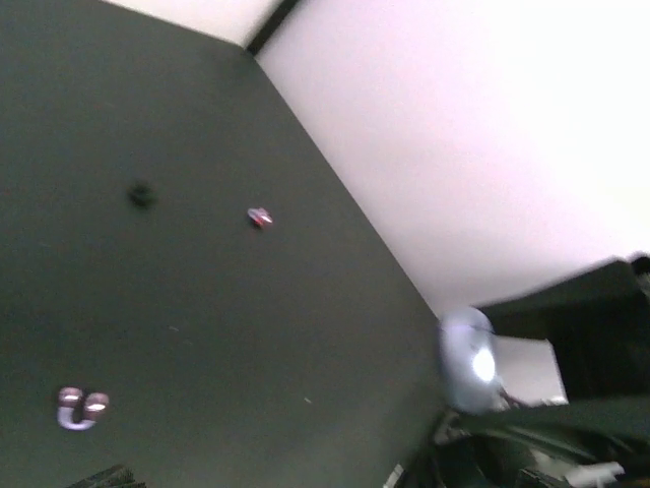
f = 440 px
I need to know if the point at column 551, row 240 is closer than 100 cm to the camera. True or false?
true
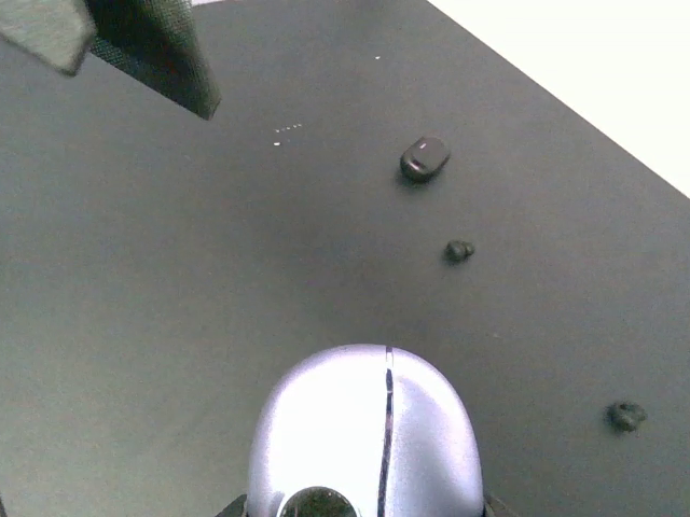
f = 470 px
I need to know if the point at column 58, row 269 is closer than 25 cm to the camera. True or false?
false
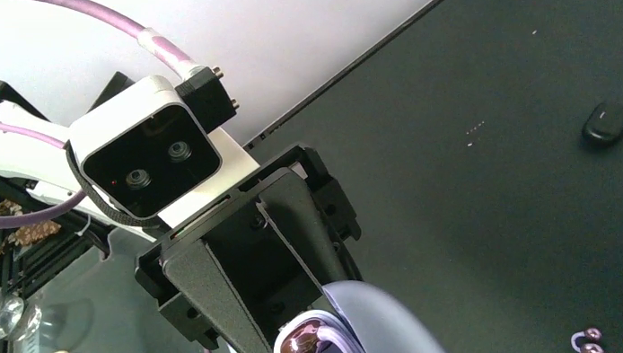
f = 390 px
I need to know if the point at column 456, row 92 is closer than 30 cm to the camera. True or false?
false
